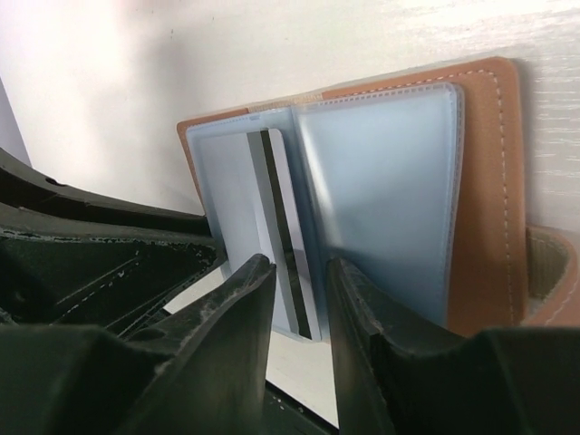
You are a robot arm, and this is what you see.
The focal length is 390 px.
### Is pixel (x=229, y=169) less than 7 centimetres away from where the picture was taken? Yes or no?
No.

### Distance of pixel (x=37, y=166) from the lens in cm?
51.7 centimetres.

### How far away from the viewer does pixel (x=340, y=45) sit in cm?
12.1 centimetres.

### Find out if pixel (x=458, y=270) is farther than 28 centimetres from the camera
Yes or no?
No.

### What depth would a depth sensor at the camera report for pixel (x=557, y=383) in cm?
3.0 centimetres.

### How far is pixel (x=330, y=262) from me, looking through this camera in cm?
13.4 centimetres.

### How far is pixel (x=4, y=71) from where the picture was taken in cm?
48.4 centimetres.

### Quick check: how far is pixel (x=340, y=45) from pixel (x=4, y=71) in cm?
52.7 centimetres.

